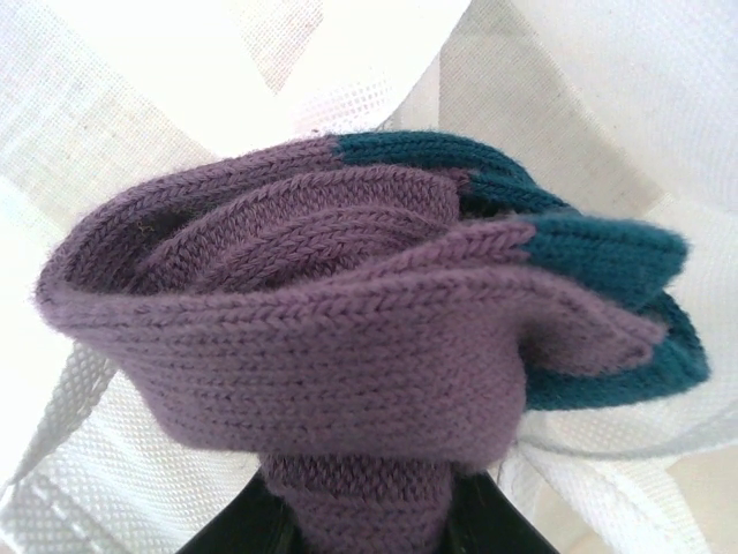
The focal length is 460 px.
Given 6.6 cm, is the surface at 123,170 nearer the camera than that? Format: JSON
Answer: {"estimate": false}
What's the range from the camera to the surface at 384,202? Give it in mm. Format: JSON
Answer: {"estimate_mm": 61}
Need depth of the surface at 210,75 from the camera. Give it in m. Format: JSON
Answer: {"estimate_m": 0.113}
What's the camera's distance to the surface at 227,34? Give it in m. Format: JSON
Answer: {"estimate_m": 0.111}
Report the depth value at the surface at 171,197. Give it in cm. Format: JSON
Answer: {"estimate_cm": 6.5}
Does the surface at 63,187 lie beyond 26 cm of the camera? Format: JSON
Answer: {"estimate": false}
